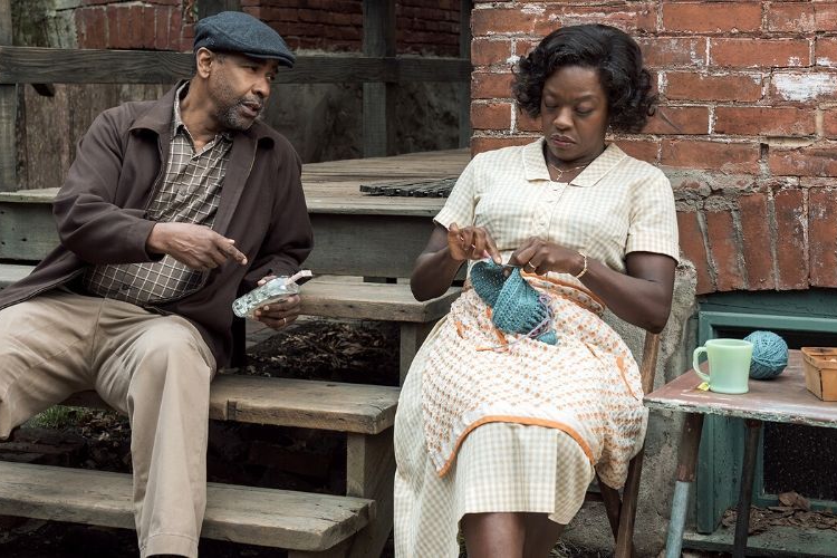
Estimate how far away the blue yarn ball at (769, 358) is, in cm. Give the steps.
Edges: (766, 330), (766, 380)
Actual size ≈ 10.8 cm
Size in pixels = 380 - 330 = 50 px
Focal length ≈ 1350 px
Depth = focal length · actual size / size in pixels = 1350 · 10.8 / 50 = 291.6 cm
